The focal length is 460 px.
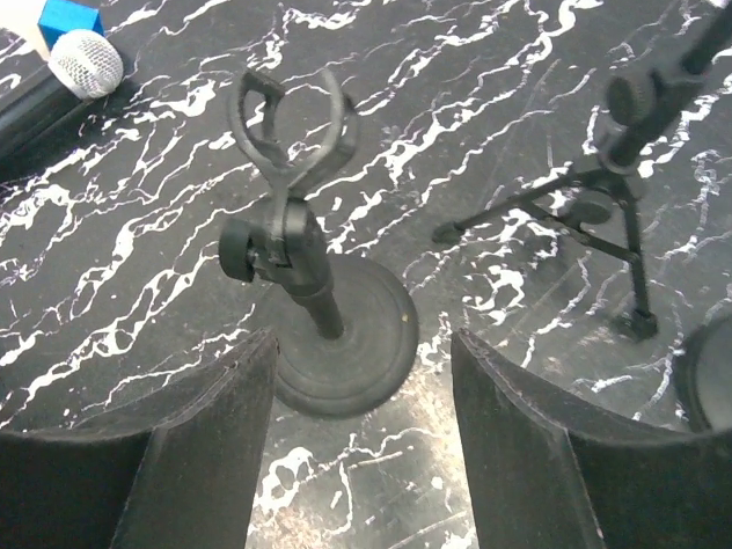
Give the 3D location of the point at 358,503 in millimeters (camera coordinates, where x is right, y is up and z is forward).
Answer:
(-5, -144, 284)

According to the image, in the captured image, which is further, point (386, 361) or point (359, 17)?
point (359, 17)

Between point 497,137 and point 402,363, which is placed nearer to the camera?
point 402,363

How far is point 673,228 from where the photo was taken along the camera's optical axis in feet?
1.087

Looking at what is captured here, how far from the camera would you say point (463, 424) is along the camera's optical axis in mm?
128

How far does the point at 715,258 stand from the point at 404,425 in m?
0.253

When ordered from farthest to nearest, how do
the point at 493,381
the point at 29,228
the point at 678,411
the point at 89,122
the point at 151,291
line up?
the point at 89,122
the point at 29,228
the point at 151,291
the point at 678,411
the point at 493,381

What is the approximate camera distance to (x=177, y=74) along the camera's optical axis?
1.342ft

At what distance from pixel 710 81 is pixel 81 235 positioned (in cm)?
52.8

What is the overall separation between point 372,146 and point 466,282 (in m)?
0.136

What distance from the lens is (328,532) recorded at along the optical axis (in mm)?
279

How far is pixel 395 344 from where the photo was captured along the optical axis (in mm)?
310

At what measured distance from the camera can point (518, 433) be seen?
0.083 metres

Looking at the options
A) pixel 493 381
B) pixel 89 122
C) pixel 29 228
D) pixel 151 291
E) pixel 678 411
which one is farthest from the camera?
pixel 89 122

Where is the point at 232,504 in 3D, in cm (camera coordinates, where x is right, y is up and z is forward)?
(-3.0, -5.2, 10.1)

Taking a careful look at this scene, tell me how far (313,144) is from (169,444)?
0.334 m

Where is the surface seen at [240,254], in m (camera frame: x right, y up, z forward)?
(-0.050, 0.008, 0.183)

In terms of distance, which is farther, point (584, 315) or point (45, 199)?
point (45, 199)

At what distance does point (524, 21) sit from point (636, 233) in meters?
0.251

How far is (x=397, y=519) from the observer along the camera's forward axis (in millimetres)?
279

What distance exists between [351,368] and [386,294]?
0.189 feet

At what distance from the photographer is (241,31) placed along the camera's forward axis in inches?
16.61

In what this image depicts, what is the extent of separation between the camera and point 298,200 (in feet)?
0.475
